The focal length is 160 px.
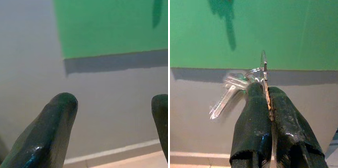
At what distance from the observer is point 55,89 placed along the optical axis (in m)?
0.47

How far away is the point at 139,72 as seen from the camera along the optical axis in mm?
462

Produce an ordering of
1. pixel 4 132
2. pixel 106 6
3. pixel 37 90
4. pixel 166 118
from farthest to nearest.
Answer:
pixel 4 132 → pixel 37 90 → pixel 106 6 → pixel 166 118

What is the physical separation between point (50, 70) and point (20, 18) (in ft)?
0.45

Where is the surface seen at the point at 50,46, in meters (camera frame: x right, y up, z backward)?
(-0.076, 0.084, -0.377)

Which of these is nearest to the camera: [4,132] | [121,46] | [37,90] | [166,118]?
[166,118]

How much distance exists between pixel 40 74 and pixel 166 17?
1.096ft

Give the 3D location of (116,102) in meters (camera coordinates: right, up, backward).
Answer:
(0.112, -0.066, -0.540)

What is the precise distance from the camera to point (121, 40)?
14.57 inches

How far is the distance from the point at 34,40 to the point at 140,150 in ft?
2.47

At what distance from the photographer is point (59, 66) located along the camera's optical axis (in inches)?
16.29

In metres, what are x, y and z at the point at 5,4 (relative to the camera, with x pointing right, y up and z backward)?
(-0.144, 0.148, -0.314)

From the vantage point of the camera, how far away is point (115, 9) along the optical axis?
324 millimetres

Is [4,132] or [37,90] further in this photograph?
[4,132]

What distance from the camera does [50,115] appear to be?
7.1 cm

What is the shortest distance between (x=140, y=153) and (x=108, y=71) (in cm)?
60.2

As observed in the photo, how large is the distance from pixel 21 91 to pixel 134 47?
1.068 ft

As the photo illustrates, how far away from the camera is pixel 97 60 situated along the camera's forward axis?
1.360 feet

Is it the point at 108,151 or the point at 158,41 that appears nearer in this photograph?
the point at 158,41

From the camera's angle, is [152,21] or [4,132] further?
[4,132]

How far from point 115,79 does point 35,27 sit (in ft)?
0.82

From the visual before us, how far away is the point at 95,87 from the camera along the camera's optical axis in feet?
1.57

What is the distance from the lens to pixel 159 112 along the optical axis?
86mm
